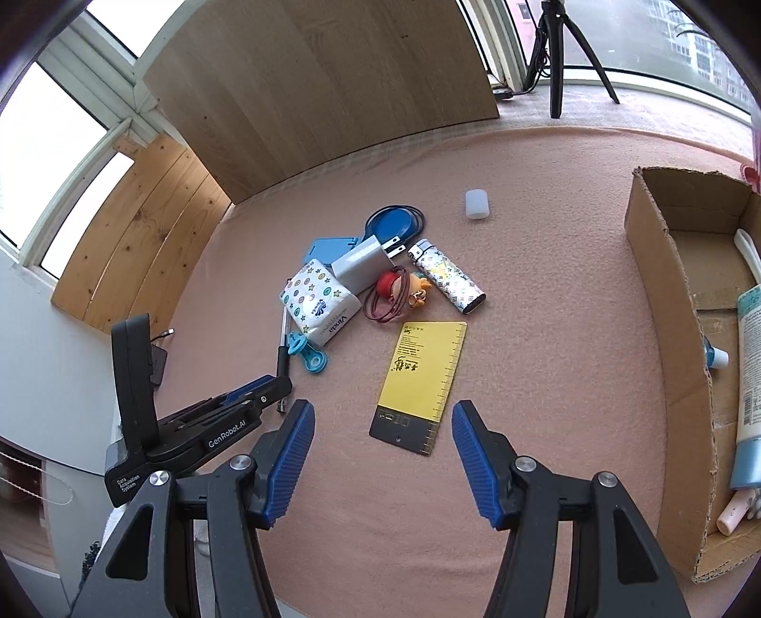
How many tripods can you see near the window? Just one.
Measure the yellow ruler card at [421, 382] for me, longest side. About 3.7 inches
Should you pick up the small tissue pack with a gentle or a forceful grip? Gentle
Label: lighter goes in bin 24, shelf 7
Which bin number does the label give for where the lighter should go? Bin 24
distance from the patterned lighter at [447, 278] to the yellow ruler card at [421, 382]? About 3.2 inches
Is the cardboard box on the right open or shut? The cardboard box is open.
